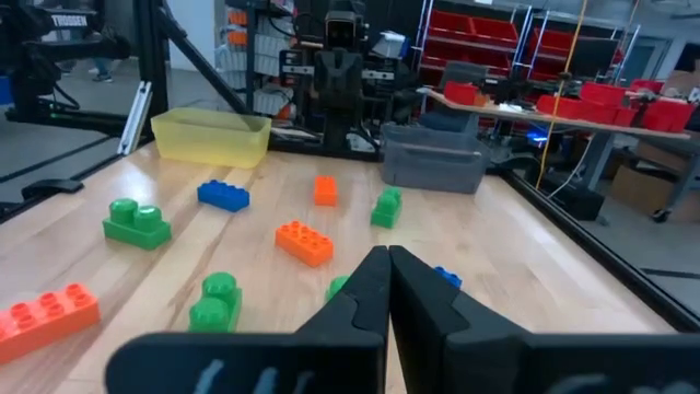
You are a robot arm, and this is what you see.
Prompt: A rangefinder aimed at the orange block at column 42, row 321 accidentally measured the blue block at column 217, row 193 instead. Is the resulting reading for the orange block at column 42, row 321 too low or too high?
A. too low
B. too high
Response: B

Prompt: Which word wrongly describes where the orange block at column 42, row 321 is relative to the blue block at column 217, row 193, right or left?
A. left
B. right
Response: B

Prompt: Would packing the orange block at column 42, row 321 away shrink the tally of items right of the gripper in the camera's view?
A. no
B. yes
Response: A

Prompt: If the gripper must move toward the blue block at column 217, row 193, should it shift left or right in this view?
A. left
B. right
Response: A

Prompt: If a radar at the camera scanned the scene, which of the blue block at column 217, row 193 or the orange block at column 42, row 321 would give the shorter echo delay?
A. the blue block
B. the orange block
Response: B

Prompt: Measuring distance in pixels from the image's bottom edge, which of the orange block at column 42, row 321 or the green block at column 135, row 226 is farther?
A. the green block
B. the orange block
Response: A

